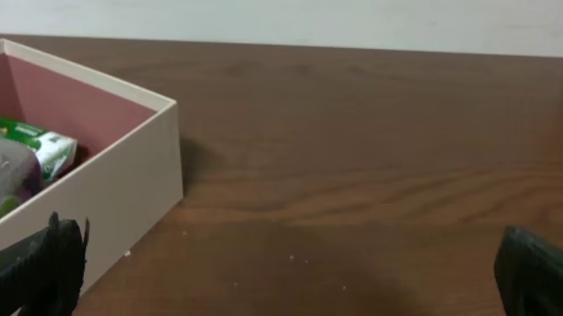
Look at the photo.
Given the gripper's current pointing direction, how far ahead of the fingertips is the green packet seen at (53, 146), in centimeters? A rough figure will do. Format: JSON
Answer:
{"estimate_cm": 22}
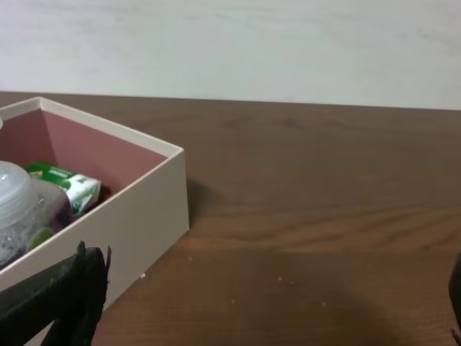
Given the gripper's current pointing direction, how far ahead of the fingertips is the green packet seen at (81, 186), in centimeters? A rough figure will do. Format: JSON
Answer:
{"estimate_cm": 22}
